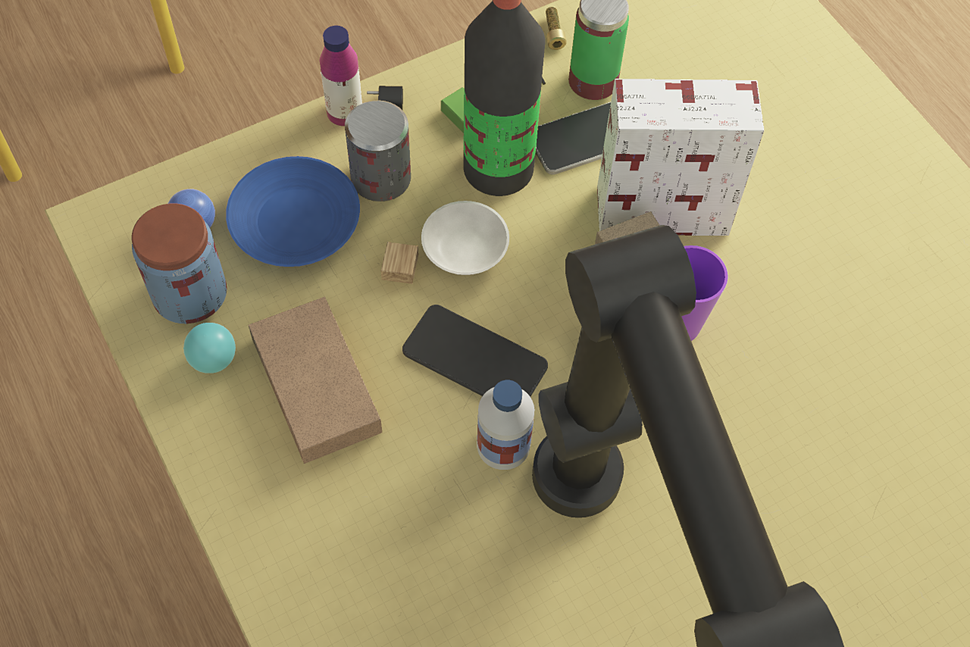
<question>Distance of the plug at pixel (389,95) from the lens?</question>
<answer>The camera is 5 ft from the plug at pixel (389,95).</answer>
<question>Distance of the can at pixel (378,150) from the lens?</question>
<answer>The camera is 5 ft from the can at pixel (378,150).</answer>
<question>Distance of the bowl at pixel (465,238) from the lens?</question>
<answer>The camera is 5 ft from the bowl at pixel (465,238).</answer>
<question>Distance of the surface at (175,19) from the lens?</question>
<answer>The camera is 9 ft from the surface at (175,19).</answer>
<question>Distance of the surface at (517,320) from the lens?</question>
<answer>The camera is 5 ft from the surface at (517,320).</answer>
